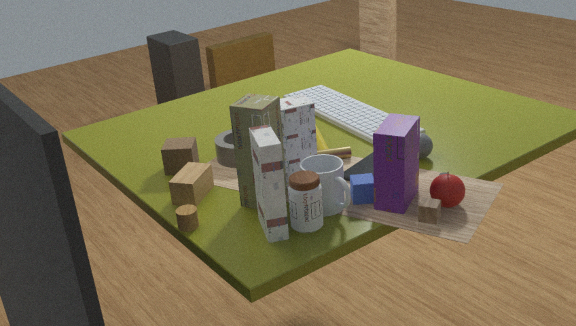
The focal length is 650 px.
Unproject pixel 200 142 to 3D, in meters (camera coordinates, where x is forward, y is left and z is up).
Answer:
(1.599, 0.215, 0.051)

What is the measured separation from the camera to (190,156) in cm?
142.1

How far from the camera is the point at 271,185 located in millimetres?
1121

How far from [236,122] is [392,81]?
2.659ft

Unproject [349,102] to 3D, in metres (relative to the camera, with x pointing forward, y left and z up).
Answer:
(1.726, -0.162, 0.161)

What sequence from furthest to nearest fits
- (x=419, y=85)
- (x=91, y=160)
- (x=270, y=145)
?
(x=419, y=85), (x=91, y=160), (x=270, y=145)

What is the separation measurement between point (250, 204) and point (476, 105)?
729 mm

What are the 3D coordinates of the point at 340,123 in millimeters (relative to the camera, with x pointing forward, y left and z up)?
(1609, -130, 96)

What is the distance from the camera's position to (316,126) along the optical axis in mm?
1582

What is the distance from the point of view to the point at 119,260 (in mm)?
2735

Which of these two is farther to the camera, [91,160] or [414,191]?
[91,160]

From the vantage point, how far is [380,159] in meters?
1.194

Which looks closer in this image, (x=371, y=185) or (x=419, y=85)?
(x=371, y=185)

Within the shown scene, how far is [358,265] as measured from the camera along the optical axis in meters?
2.583

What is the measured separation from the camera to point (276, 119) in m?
1.227

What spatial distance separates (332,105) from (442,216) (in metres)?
0.588

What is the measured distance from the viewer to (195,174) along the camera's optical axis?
1.319m

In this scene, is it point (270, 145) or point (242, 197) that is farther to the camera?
point (242, 197)

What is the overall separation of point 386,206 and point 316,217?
148mm

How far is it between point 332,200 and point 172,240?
1.748 meters

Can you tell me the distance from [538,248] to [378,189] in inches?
64.29

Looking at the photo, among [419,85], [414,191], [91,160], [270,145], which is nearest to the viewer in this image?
[270,145]

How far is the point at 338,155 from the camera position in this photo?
4.722ft
